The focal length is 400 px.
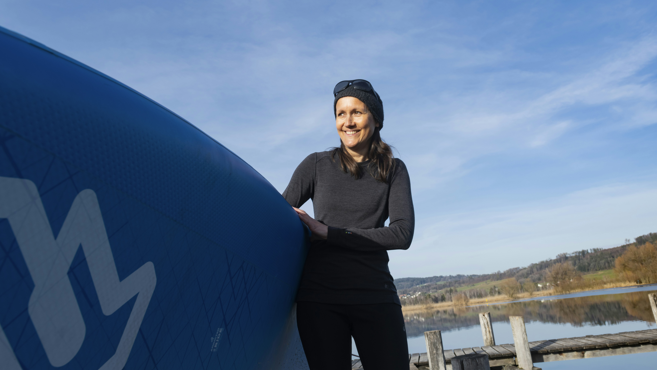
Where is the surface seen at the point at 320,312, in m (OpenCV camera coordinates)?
(-0.02, 0.38, 1.22)

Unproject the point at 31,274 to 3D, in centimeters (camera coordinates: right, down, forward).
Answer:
(-45, 14, 63)

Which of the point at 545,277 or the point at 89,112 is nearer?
the point at 89,112

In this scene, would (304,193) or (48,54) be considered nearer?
(48,54)

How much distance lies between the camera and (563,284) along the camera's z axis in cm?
5216

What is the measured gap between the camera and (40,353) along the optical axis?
65 cm

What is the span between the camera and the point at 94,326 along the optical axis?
2.36 feet

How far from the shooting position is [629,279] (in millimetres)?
42270

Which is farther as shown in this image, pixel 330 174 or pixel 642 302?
pixel 642 302

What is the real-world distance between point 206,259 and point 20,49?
539 mm

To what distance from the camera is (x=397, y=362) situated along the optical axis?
3.88 ft

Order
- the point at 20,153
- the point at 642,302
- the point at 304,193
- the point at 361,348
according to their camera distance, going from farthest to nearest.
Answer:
the point at 642,302 → the point at 304,193 → the point at 361,348 → the point at 20,153

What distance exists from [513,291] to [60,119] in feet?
212

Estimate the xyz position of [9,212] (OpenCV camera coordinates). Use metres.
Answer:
(-0.46, 0.04, 0.61)

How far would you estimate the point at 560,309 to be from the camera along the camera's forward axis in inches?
1261

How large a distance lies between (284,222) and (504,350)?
8026 mm

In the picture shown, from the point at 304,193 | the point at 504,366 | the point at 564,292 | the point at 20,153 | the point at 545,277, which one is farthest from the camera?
the point at 545,277

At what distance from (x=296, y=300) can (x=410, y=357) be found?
641 centimetres

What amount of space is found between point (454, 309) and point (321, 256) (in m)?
55.8

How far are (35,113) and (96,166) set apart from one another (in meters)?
0.12

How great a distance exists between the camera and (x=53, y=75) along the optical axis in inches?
27.7

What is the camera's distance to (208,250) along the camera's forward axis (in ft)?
3.21

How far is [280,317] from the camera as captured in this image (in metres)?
1.32
